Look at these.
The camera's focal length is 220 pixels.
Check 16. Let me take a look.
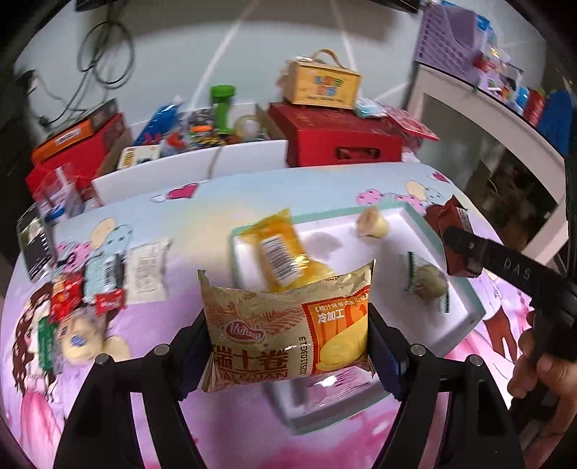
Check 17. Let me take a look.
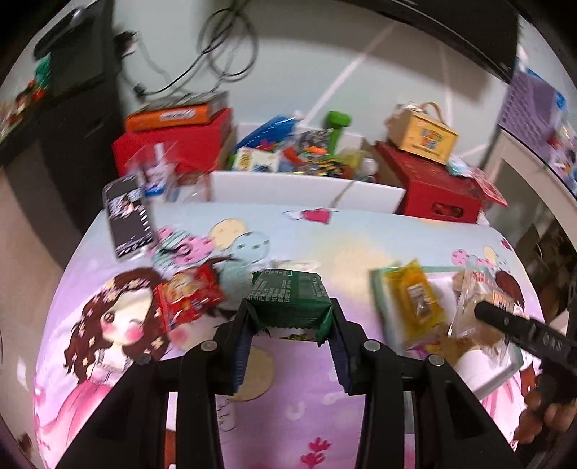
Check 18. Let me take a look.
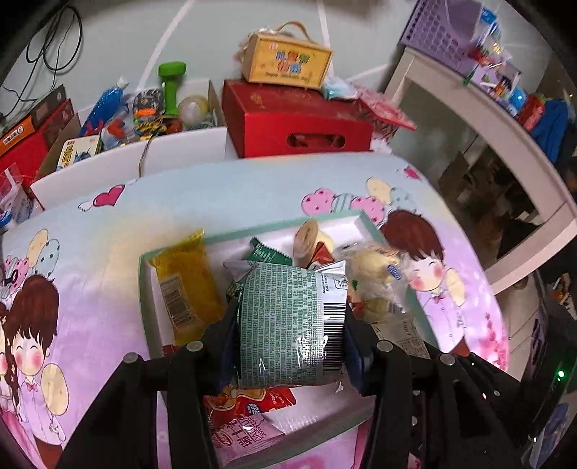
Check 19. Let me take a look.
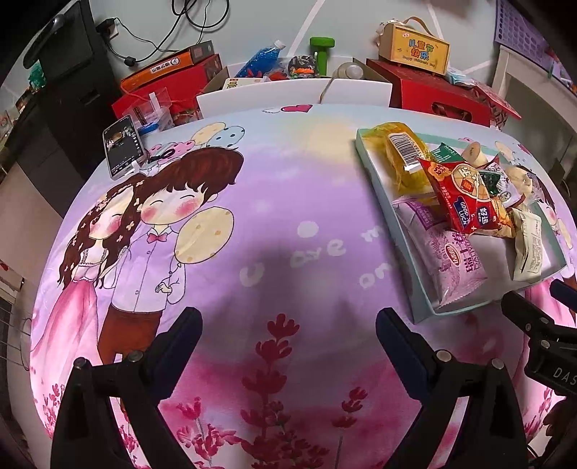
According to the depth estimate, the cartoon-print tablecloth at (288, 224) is 21 cm from the camera.
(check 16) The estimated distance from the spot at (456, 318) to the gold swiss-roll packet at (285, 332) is 29 cm.
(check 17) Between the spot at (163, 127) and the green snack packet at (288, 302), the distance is 55 cm.
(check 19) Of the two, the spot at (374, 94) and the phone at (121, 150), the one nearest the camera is the phone at (121, 150).
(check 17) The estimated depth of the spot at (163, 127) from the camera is 43 cm.
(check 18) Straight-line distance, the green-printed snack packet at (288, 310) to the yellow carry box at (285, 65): 58 cm.
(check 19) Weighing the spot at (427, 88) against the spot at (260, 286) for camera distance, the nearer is the spot at (260, 286).
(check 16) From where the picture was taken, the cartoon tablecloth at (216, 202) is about 33 cm away.
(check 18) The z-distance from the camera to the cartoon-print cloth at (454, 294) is 28 cm.
